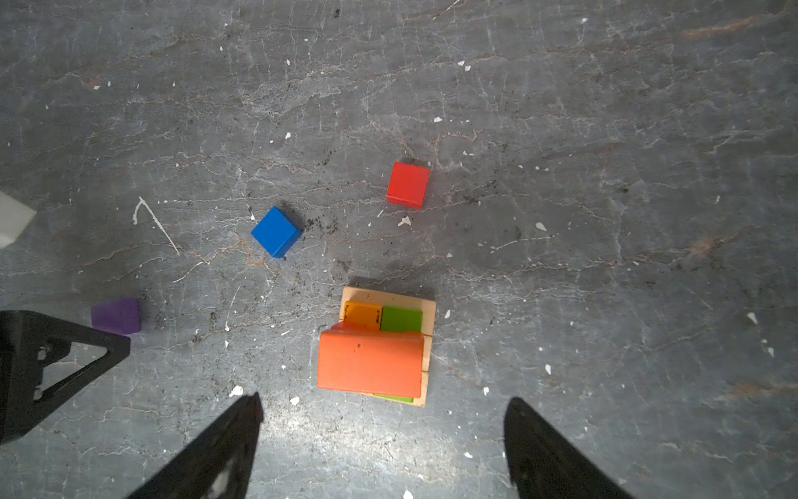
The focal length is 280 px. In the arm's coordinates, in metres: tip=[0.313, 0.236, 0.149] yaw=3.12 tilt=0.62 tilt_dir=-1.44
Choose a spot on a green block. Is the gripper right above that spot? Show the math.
Green block: pixel (401, 318)
Where the gripper would land: (390, 363)
Offset right in the image ≈ 0.006 m
Offset up in the image ≈ 0.019 m
Image right, in the arm's axes = (cos(yaw), sin(yaw)) = (cos(3.12), sin(3.12)) = (-1.000, 0.022)
Image up, in the arm's axes = (-sin(yaw), cos(yaw)) = (-0.022, -1.000)
Move = offset right × image right + offset up × image up = 0.006 × (-1.000, 0.022) + 0.019 × (-0.022, -1.000) = (-0.006, -0.019) m
New position = tip + move = (0.313, 0.236) + (-0.006, -0.019) = (0.307, 0.217) m
Distance to move = √((-0.006)² + (-0.019)²) = 0.01992 m
Lined up (within 0.02 m)? 0.01992 < 0.02, so yes
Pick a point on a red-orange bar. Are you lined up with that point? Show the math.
Red-orange bar: pixel (370, 363)
Where the gripper would land: (390, 363)
Offset right in the image ≈ -0.011 m
Offset up in the image ≈ 0.000 m
Image right, in the arm's axes = (cos(yaw), sin(yaw)) = (cos(3.12), sin(3.12)) = (-1.000, 0.022)
Image up, in the arm's axes = (-sin(yaw), cos(yaw)) = (-0.022, -1.000)
Move = offset right × image right + offset up × image up = -0.011 × (-1.000, 0.022) + 0.000 × (-0.022, -1.000) = (0.011, 0.000) m
New position = tip + move = (0.313, 0.236) + (0.011, 0.000) = (0.324, 0.236) m
Distance to move = √(0.011² + 0.000²) = 0.011 m
Lined up (within 0.02 m)? 0.011 < 0.02, so yes
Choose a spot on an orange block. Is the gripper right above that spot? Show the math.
Orange block: pixel (364, 315)
Where the gripper would land: (390, 363)
Offset right in the image ≈ -0.022 m
Offset up in the image ≈ 0.021 m
Image right, in the arm's axes = (cos(yaw), sin(yaw)) = (cos(3.12), sin(3.12)) = (-1.000, 0.022)
Image up, in the arm's axes = (-sin(yaw), cos(yaw)) = (-0.022, -1.000)
Move = offset right × image right + offset up × image up = -0.022 × (-1.000, 0.022) + 0.021 × (-0.022, -1.000) = (0.022, -0.021) m
New position = tip + move = (0.313, 0.236) + (0.022, -0.021) = (0.335, 0.215) m
Distance to move = √(0.022² + (-0.021)²) = 0.030 m
Lined up (within 0.02 m)? 0.030 ≥ 0.02, so no
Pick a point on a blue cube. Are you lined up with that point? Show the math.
Blue cube: pixel (277, 231)
Where the gripper would land: (390, 363)
Offset right in the image ≈ -0.098 m
Offset up in the image ≈ 0.084 m
Image right, in the arm's axes = (cos(yaw), sin(yaw)) = (cos(3.12), sin(3.12)) = (-1.000, 0.022)
Image up, in the arm's axes = (-sin(yaw), cos(yaw)) = (-0.022, -1.000)
Move = offset right × image right + offset up × image up = -0.098 × (-1.000, 0.022) + 0.084 × (-0.022, -1.000) = (0.096, -0.086) m
New position = tip + move = (0.313, 0.236) + (0.096, -0.086) = (0.409, 0.150) m
Distance to move = √(0.096² + (-0.086)²) = 0.129 m
Lined up (within 0.02 m)? 0.129 ≥ 0.02, so no
